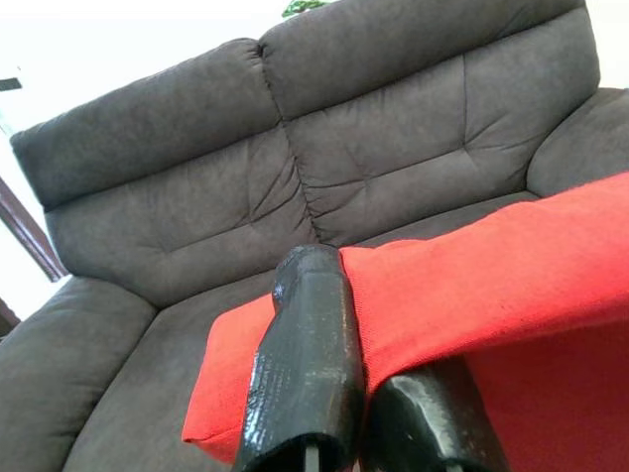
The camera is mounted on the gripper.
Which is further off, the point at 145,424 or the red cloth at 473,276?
My answer is the point at 145,424.
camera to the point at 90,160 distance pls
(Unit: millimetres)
Approximately 949 millimetres.
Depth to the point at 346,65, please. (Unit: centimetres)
Approximately 86.8 centimetres.
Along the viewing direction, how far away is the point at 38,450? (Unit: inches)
I'd estimate 25.1 inches.
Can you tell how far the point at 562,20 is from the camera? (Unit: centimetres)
About 84.8 centimetres from the camera.
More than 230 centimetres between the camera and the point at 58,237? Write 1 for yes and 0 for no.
0
